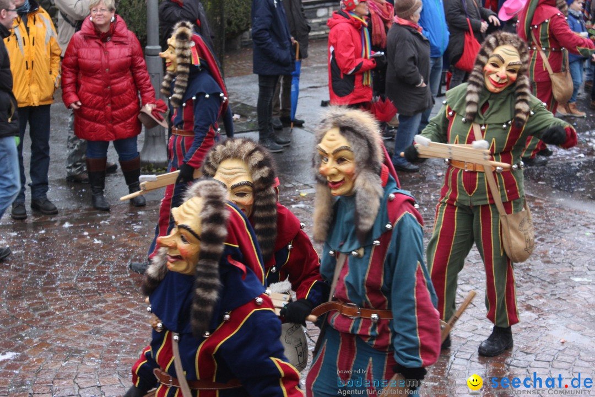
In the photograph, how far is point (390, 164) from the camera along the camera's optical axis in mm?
3611

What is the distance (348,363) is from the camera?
3.54 meters

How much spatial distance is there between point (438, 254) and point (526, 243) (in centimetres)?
58

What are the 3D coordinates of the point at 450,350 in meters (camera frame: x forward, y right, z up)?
(5.30, 1.08, -1.07)

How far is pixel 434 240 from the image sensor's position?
205 inches

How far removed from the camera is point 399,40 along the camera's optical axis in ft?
28.5

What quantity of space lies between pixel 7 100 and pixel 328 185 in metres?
4.00

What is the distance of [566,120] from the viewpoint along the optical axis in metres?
11.8

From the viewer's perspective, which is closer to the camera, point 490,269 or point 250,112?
point 490,269

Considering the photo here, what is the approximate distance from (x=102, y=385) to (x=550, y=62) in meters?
7.21

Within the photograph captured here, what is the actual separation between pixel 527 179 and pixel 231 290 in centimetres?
696

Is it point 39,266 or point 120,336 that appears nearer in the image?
point 120,336

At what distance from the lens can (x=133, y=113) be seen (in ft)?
25.8

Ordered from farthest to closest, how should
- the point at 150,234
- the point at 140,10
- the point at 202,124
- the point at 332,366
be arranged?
the point at 140,10 > the point at 150,234 > the point at 202,124 > the point at 332,366

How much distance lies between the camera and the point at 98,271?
6.55m

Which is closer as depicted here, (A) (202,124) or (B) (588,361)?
(B) (588,361)

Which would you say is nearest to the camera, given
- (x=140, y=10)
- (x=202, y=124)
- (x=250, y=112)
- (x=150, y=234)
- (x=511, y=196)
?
(x=511, y=196)

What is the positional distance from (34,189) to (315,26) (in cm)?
1009

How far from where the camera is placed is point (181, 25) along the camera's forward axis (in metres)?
6.02

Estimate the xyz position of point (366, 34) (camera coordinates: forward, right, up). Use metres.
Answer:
(8.88, 0.81, 1.93)

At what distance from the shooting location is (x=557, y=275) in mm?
6469

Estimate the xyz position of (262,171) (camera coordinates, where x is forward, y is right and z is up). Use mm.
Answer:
(3945, -183, 142)

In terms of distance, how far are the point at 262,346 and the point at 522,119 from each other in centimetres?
268
